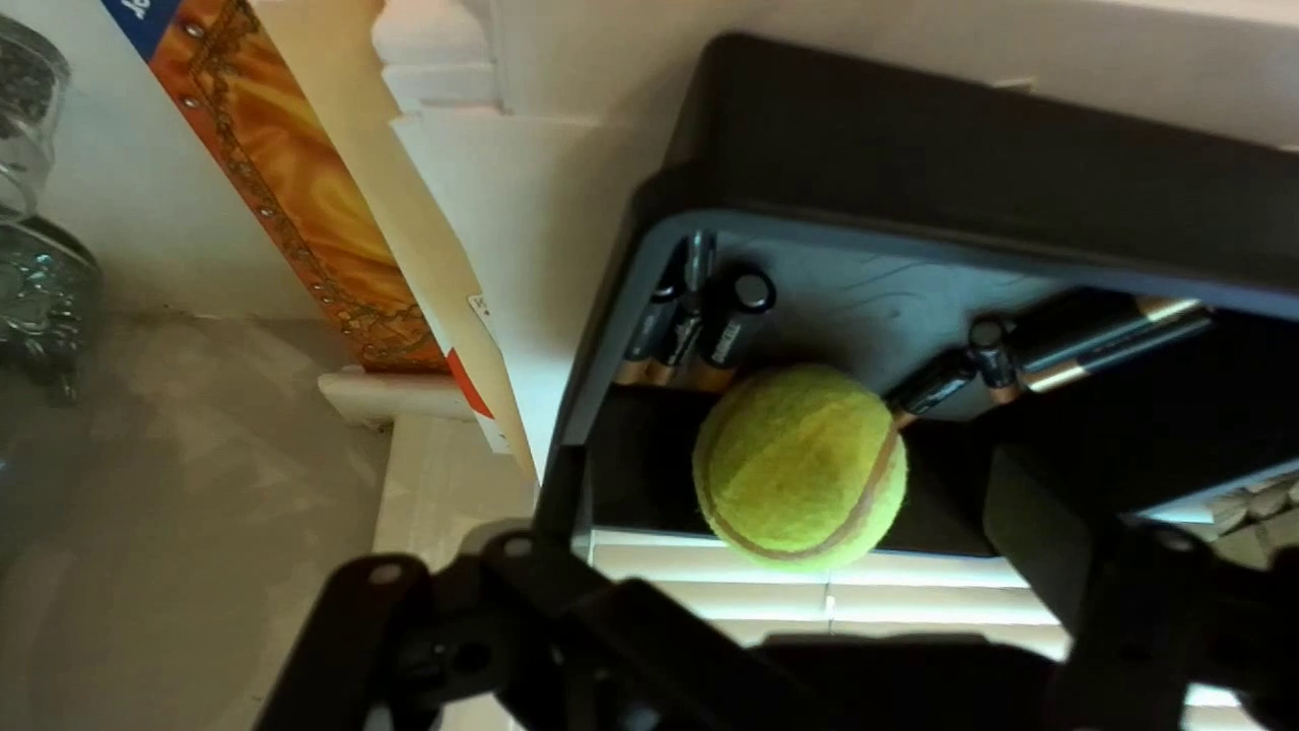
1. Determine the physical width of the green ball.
The green ball: about 6.2 cm.
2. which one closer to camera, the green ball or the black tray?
That would be the black tray.
